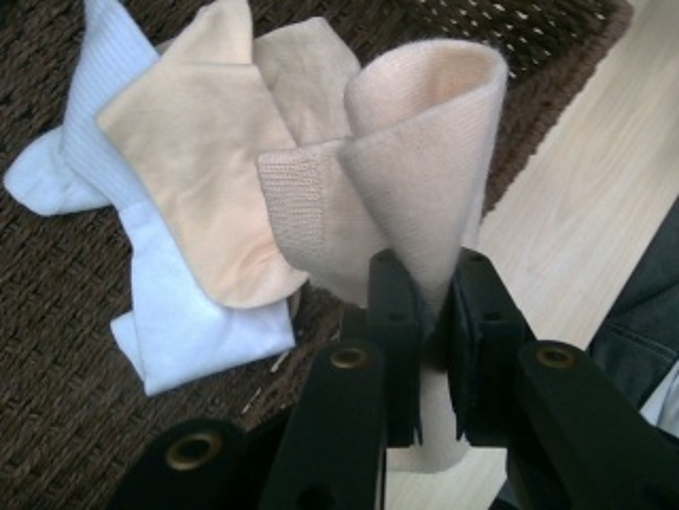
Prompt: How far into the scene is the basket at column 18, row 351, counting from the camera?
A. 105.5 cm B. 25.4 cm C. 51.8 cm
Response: B.

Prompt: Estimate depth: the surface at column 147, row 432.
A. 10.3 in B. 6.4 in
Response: A.

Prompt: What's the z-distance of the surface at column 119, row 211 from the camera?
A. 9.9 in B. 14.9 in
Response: A.

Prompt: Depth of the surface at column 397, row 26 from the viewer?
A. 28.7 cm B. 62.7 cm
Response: A.

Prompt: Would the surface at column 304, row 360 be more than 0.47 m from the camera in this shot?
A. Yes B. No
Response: B.

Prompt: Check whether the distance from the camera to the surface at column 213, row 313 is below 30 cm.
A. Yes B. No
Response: A.

